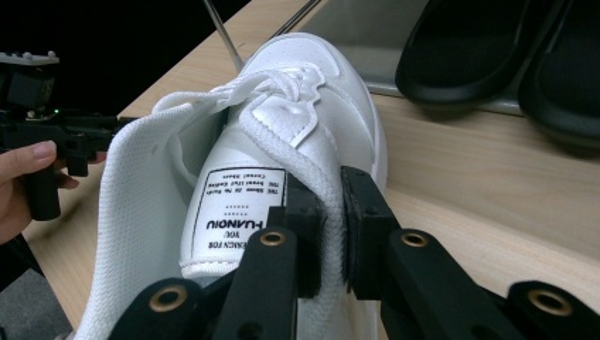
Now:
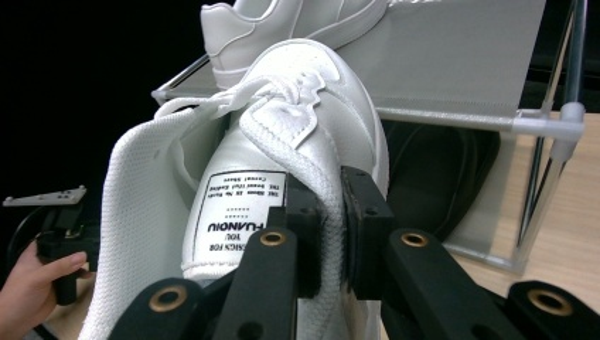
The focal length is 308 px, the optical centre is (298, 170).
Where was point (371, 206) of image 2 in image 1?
on the gripper
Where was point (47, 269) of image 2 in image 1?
[1, 161]
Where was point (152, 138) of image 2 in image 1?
moved
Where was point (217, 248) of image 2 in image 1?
moved
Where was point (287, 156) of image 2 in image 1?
moved
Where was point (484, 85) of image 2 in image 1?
out of view
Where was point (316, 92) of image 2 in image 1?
moved
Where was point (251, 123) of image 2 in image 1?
moved
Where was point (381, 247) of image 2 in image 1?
on the gripper
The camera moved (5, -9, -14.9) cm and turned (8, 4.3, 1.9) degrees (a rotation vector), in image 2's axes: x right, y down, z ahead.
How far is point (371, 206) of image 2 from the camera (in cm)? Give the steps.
Match in image 1: it moves with the camera, so can't triangulate
Estimated depth ≈ 8.1 cm
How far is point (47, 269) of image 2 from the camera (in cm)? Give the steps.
Match in image 1: (1, 161)
Lens distortion: small
Corrected for the turn = (1, 161) rotated by (-8, -4.3, -1.9) degrees = (-49, 216)
Shift in x = -49 - 47 = -96 px
Pixels from centre = -49 - 298 = -347 px
Depth = (focal length × move right - pixels from centre × move ahead) / shift = (308 × 5 - (-347) × (-14.9)) / (-96) = (1540 - 5170.3) / (-96) = -3630.3 / (-96) = 37.8 cm
